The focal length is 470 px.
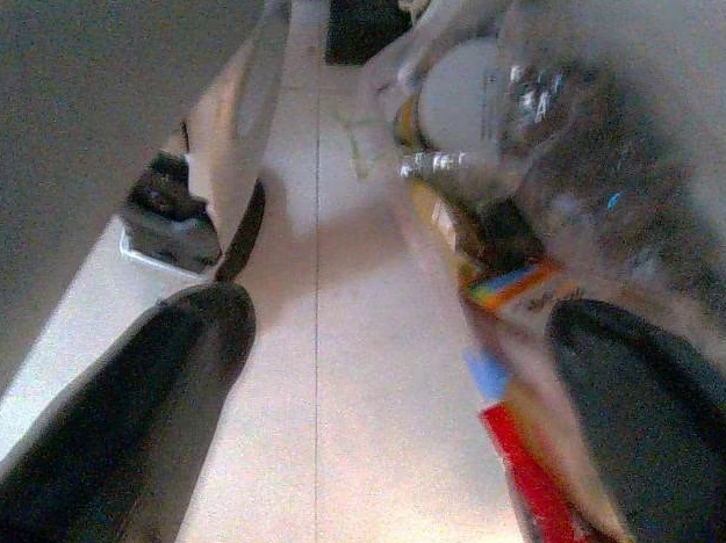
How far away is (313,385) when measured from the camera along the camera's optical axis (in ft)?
1.88

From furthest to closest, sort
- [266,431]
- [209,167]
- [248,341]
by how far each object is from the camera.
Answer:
[266,431] > [209,167] > [248,341]

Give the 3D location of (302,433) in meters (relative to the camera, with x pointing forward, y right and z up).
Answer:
(0.570, -0.073, -0.195)

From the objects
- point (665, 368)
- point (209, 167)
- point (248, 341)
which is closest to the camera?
point (665, 368)

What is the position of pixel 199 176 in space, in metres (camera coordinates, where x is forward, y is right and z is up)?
(0.219, -0.076, 0.044)

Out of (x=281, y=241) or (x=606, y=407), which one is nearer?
(x=606, y=407)

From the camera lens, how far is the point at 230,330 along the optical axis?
87 millimetres

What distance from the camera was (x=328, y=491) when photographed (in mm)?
575

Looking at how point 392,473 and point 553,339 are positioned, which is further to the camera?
point 392,473

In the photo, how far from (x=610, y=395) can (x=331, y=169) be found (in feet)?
1.75

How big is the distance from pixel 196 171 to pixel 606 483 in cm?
19.7

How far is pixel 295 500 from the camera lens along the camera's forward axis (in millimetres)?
571

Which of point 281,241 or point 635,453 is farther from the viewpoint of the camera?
point 281,241

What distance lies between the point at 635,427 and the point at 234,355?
0.07m

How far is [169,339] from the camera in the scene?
0.07 meters

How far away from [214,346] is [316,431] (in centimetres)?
52.7

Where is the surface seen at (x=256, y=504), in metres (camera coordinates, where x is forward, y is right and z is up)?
(0.568, -0.129, -0.280)

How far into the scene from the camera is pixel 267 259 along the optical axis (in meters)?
0.58

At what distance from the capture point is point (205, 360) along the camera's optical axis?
0.07m

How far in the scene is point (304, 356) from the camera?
0.57 metres

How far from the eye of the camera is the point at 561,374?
0.323 ft
